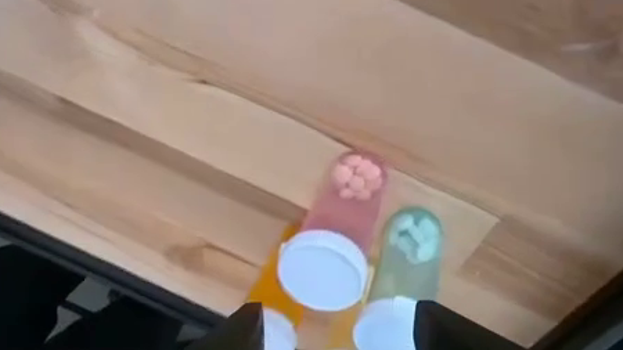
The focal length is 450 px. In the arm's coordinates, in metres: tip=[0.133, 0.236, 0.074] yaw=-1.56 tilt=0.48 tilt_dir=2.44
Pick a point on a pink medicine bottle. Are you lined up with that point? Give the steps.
Pink medicine bottle: at (324, 262)
Where the gripper would land: (403, 152)
Gap right in the image ≈ -0.012 m
Gap up in the image ≈ -0.005 m
Image right, in the arm's axes = (cos(yaw), sin(yaw)) = (cos(-1.56), sin(-1.56)) = (0.011, -1.000)
Image up, in the arm's axes = (-sin(yaw), cos(yaw)) = (1.000, 0.011)
Move = gap right × image right + gap up × image up = -0.012 × (0.011, -1.000) + (-0.005) × (1.000, 0.011) = (-0.005, 0.012) m
Target = tip + move = (0.133, 0.236) + (-0.005, 0.012) = (0.128, 0.248) m
Distance to move = √((-0.005)² + 0.012²) = 0.013 m
Lined up (within 0.02 m)? 0.013 < 0.02, so yes
